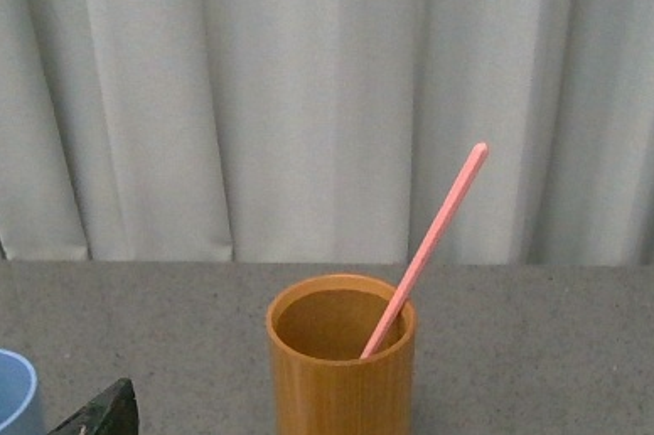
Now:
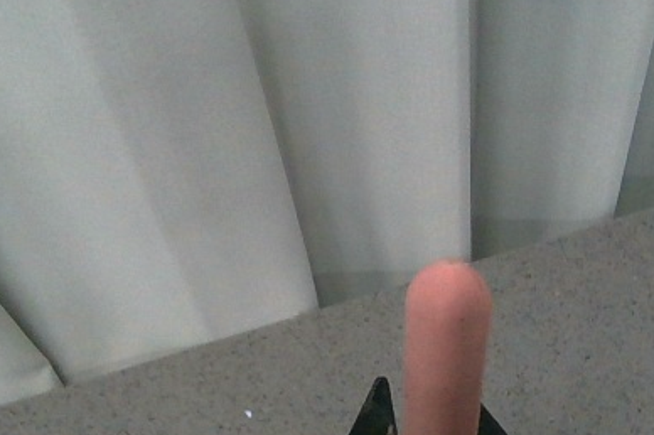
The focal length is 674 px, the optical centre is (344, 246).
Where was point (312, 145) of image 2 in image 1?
[432, 153]
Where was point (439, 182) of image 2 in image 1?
[503, 193]
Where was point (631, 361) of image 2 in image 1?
[601, 331]
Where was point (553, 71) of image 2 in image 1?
[595, 150]
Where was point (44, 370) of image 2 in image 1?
[228, 247]
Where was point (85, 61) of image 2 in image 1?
[333, 49]
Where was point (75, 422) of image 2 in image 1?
[238, 274]
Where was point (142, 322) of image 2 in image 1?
[296, 234]
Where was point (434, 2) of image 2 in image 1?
[520, 71]
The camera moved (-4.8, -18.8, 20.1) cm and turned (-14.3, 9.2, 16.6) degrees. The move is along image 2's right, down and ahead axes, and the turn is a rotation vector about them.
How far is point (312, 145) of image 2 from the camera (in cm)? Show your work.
Match in image 1: (432, 153)
Lens distortion: small
Without the rotation = (432, 153) rotated by (14.3, -9.2, -16.6) degrees = (269, -33)
Parallax in y = -33 - 145 = -178 px
Pixels from centre = -33 - 246 = -279 px
Depth = (focal length * move down - pixels from centre * move ahead) / parallax = (674 * (-18.8) - (-279) * 20.1) / (-178) = (-12671.2 - (-5607.9)) / (-178) = -7063.3 / (-178) = 39.7 cm
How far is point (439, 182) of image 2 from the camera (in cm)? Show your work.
Match in image 1: (503, 193)
Lens distortion: small
Without the rotation = (503, 193) rotated by (14.3, -9.2, -16.6) degrees = (352, -8)
Parallax in y = -8 - 182 = -190 px
Pixels from centre = -8 - 246 = -254 px
Depth = (focal length * move down - pixels from centre * move ahead) / parallax = (674 * (-18.8) - (-254) * 20.1) / (-190) = (-12671.2 - (-5105.4)) / (-190) = -7565.8 / (-190) = 39.8 cm
